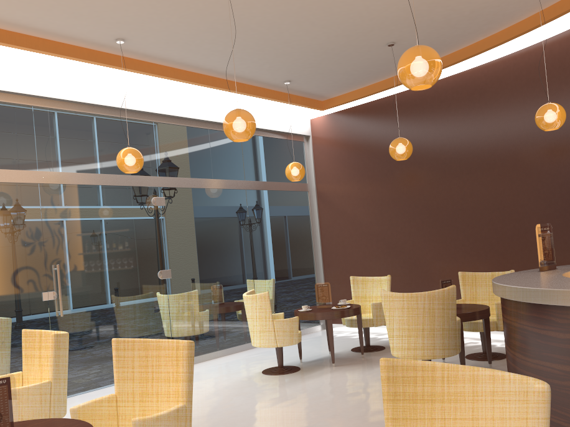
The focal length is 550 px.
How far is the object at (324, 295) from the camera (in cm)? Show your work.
Opposite edges: (322, 282), (324, 305)
Real size ≈ 30.3 cm
Apparent size = sqrt((324 - 322)^2 + (305 - 282)^2) = 23 px
Distance from the camera = focal length * real size / apparent size = 550 * 30.3 / 23 = 724.6 cm
